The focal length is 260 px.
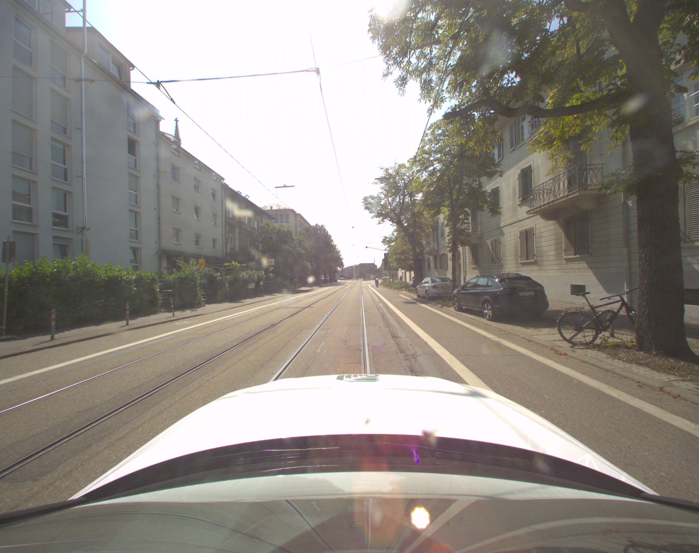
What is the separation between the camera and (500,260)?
1723 cm

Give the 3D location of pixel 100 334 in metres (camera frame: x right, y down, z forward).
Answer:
(-8.14, 1.89, 8.40)

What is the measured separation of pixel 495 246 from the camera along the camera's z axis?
17.8 metres

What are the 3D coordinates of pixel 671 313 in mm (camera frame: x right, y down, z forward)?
(5110, 613, 4210)

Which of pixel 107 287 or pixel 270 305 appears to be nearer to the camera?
pixel 107 287

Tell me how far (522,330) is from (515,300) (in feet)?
4.17

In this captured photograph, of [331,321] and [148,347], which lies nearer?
[148,347]

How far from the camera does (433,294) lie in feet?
50.7

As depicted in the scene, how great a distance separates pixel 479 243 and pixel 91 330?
73.1ft

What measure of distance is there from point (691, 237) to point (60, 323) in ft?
66.6

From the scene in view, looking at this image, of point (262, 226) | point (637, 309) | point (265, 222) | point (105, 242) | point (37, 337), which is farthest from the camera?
point (265, 222)

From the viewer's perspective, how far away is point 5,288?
7.98 m

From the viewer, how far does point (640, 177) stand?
440 cm

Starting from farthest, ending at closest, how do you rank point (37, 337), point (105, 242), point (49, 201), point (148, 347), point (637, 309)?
point (105, 242) > point (49, 201) > point (37, 337) > point (148, 347) > point (637, 309)

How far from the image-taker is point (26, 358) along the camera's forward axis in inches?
232

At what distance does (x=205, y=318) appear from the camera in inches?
456

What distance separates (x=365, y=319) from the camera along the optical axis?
9.63m

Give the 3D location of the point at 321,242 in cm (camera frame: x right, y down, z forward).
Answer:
(-820, -797, 6532)

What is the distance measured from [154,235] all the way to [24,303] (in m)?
14.8

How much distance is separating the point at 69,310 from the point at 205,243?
20.1 meters

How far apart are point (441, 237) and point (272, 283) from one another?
21.7 metres

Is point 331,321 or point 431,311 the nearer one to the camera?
point 331,321

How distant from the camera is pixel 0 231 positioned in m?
12.2
